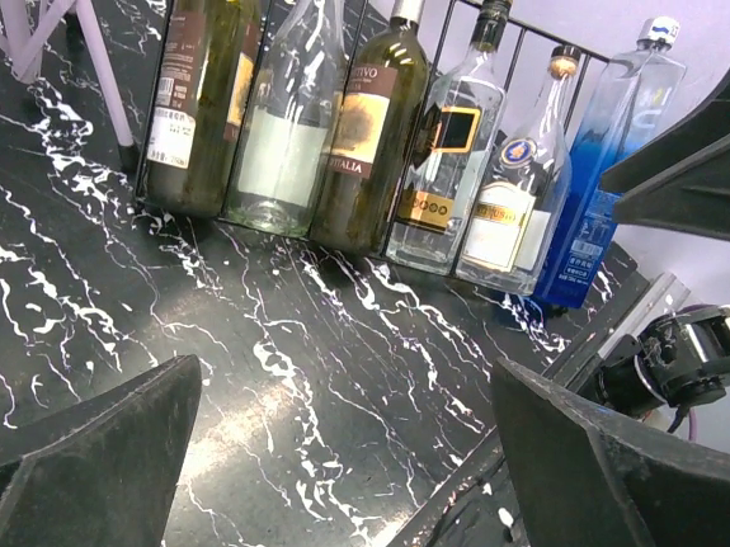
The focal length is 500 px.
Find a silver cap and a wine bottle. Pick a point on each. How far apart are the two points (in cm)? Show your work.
Silver cap: pixel (660, 28), depth ~ 49.9 cm
Wine bottle: pixel (387, 83), depth ~ 45.1 cm
Offset across the image ~ 29.2 cm
Depth offset = 49.9 - 45.1 = 4.8 cm
Straight-line distance = sqrt(offset across the image**2 + depth offset**2) = sqrt(29.2**2 + 4.8**2) = 29.6 cm
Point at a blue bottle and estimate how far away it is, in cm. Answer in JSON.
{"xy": [637, 83], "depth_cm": 50.3}
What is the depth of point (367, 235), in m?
0.491
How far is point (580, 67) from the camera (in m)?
0.558
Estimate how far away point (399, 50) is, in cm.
45.9
